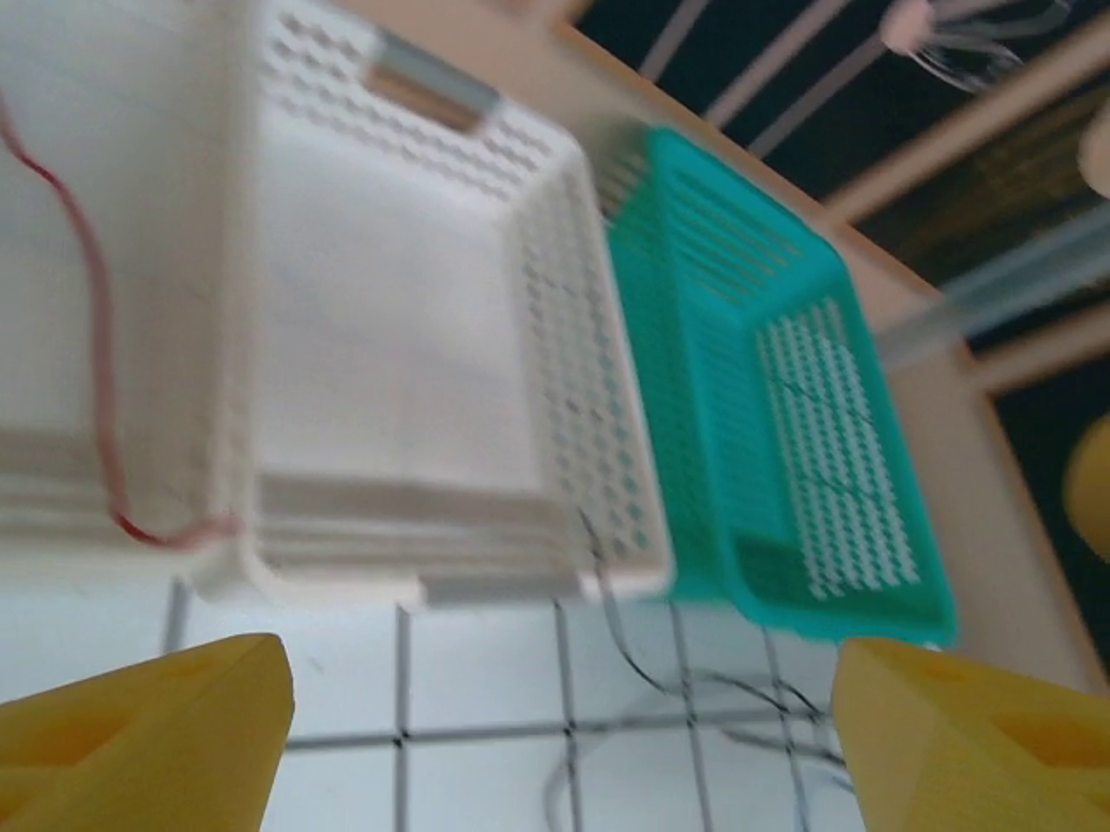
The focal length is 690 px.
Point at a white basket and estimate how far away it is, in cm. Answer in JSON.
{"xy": [399, 385], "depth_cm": 37.9}
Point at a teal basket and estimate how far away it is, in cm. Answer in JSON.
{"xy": [795, 510], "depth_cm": 57.0}
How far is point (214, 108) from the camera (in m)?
0.37
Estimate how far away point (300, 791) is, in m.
0.27
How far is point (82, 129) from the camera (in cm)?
31.9
